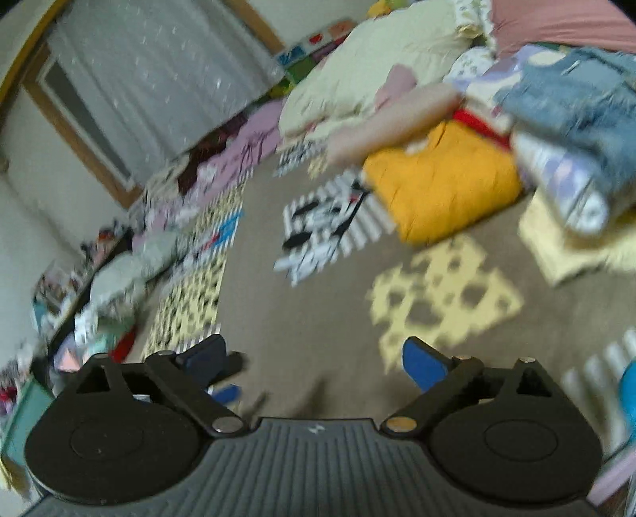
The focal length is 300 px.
Prompt: Depth-wise, which is further back, pixel column 247, row 174 or pixel column 426, row 462?
Response: pixel column 247, row 174

Prompt: is pixel column 509, row 332 more distant from the lens than pixel column 362, row 185
Response: nope

Prompt: How much distance lies between pixel column 503, row 290 and pixel column 362, row 185, point to point?
Response: around 0.348 m

Prompt: Give an estimate of the distance between pixel column 247, row 174 and pixel column 509, row 332.
Response: around 1.221 m

